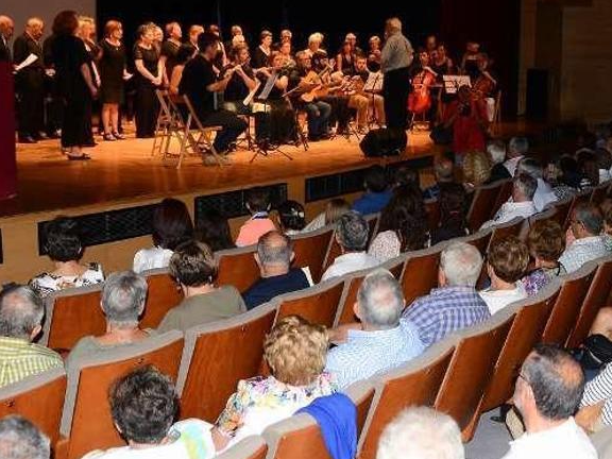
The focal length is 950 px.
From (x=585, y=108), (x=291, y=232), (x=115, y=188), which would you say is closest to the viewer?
(x=291, y=232)

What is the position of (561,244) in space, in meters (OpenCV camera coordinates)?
(1.23, 0.07, 4.54)

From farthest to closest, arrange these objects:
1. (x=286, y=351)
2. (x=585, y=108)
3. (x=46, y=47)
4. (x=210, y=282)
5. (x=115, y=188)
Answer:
(x=585, y=108)
(x=46, y=47)
(x=115, y=188)
(x=210, y=282)
(x=286, y=351)

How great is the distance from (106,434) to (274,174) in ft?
17.7

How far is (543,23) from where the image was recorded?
16865 millimetres

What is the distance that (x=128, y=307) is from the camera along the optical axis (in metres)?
3.46

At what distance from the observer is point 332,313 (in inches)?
161

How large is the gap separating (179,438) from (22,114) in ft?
29.4

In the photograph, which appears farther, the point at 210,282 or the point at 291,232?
the point at 291,232

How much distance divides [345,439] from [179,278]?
5.40 ft

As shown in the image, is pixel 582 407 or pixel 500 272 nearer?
pixel 582 407

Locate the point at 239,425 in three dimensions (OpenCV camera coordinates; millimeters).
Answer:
(-194, 574, 2810)

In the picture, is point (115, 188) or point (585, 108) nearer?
point (115, 188)

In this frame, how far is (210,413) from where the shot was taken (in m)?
3.49

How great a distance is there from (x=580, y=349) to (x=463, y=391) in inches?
53.0

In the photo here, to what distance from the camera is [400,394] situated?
2838mm

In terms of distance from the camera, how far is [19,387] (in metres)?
2.73

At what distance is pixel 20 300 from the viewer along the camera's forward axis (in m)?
3.28

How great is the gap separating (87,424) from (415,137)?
10242mm

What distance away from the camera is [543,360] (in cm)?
249

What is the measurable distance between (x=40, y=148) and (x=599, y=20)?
33.8 ft

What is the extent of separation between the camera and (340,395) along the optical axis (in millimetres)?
2514

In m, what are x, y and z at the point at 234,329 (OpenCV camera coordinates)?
(-0.25, 0.35, 3.34)
